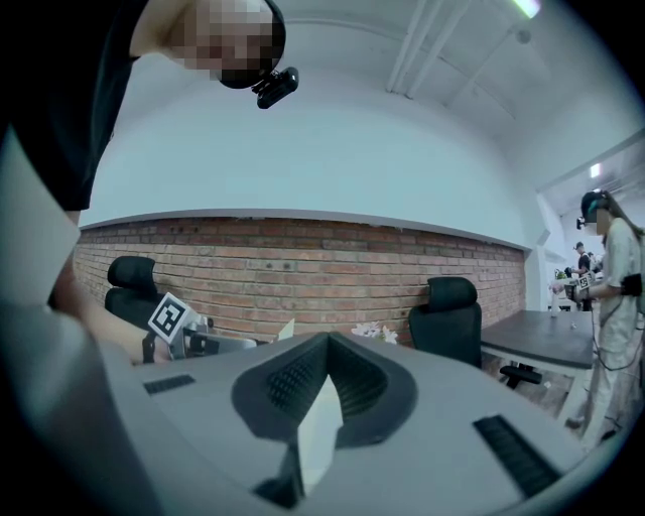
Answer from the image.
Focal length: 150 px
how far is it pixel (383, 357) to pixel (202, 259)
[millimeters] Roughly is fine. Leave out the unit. 901
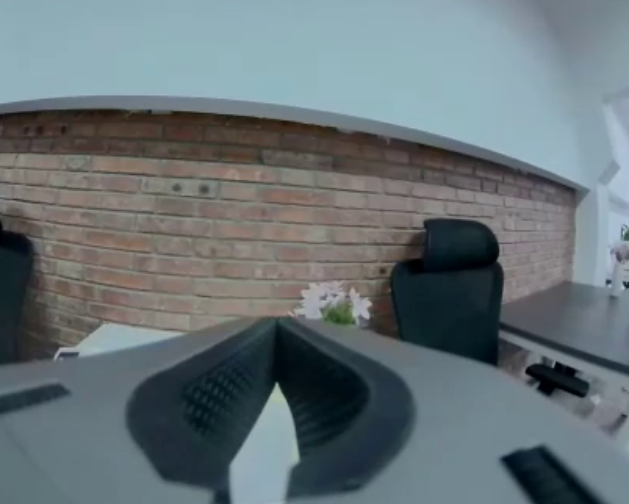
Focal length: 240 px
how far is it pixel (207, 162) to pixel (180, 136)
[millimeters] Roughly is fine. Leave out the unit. 119
